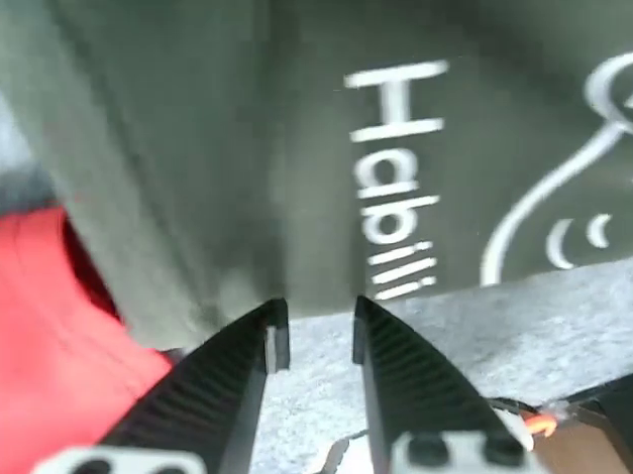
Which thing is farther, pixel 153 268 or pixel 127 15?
pixel 153 268

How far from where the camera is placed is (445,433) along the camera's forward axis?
0.275 feet

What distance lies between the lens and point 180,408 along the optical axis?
0.09 m

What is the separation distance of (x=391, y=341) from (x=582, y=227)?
0.09 meters

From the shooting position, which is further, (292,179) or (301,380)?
(301,380)

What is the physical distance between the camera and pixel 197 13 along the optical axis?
9.5 cm

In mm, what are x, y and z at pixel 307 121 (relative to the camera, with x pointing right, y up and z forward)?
(-2, 29, 117)

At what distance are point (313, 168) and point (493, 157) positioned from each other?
0.05m

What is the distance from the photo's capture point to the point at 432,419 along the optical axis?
0.288ft

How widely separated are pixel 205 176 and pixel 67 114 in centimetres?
3.4

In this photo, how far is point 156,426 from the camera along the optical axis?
0.284ft

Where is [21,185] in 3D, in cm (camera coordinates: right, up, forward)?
(-7.2, 1.3, 11.1)

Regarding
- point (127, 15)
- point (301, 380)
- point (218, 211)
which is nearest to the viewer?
point (127, 15)

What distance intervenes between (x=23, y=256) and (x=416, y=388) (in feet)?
0.33

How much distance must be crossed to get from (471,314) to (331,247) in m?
0.08

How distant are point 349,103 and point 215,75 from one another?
34 mm

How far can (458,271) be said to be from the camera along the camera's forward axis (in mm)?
167

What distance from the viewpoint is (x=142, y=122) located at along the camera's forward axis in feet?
0.35

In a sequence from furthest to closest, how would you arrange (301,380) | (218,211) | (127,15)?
(301,380)
(218,211)
(127,15)

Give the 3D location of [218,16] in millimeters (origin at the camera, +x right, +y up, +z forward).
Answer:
(-21, 46, 96)

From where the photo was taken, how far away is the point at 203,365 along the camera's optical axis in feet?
0.34

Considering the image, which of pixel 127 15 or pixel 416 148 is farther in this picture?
pixel 416 148

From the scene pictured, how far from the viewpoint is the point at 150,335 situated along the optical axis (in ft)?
0.51
